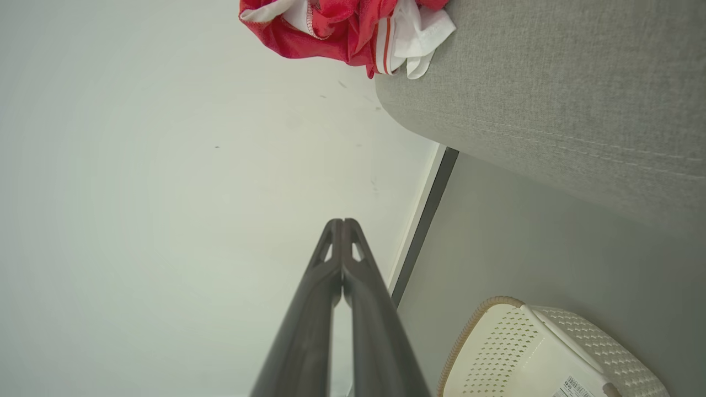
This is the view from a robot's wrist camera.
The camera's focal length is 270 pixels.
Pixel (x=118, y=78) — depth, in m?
0.481 m

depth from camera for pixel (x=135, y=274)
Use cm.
68.4 cm

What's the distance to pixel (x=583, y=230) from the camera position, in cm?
41.0 cm

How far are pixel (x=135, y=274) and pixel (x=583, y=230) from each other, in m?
0.991 m

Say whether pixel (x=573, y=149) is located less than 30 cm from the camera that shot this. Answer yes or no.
Yes

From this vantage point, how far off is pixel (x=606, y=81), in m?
0.121 m

